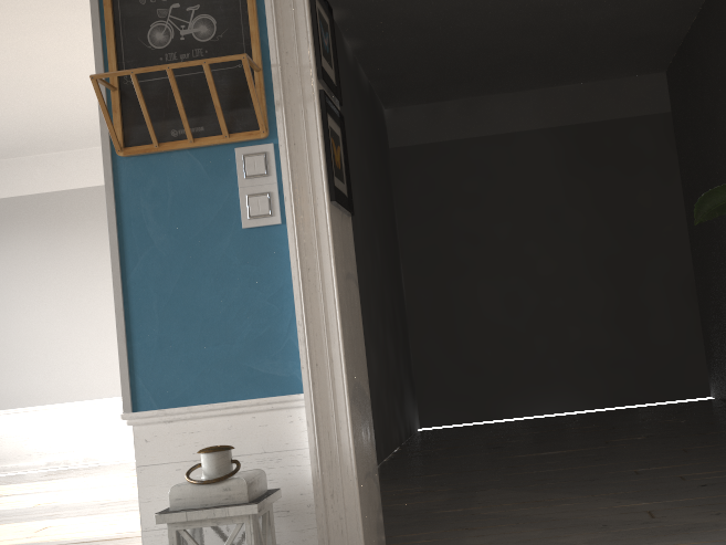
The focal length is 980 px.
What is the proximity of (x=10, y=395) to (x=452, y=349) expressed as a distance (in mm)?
4222

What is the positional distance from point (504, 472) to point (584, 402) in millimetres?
3771

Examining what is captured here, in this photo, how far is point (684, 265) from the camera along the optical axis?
8.68 m

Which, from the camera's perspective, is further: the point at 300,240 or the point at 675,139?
the point at 675,139

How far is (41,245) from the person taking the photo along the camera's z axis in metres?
9.64

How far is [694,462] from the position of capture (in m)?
4.67

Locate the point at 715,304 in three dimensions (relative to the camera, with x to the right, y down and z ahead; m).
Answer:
(2.90, 0.27, 7.88)

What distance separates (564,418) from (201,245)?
567 cm

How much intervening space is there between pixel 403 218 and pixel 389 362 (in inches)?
82.1

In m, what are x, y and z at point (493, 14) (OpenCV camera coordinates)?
(0.93, -1.83, 6.86)

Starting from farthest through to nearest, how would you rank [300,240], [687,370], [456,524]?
1. [687,370]
2. [456,524]
3. [300,240]

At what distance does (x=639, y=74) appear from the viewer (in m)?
8.83

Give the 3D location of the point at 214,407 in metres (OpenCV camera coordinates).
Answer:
(-0.45, 0.41, 3.05)

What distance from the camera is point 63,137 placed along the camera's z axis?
9.15m

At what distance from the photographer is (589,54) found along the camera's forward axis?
8.05 metres

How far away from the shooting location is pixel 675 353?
28.3ft

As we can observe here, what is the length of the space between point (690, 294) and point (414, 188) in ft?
8.85

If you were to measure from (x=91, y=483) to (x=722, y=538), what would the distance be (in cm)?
550

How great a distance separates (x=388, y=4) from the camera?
6.49m

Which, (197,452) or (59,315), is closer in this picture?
(197,452)

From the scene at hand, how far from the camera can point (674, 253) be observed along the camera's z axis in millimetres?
8705

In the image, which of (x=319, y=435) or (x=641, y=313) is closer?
(x=319, y=435)

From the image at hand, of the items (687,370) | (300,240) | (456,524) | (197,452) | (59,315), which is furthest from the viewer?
(59,315)
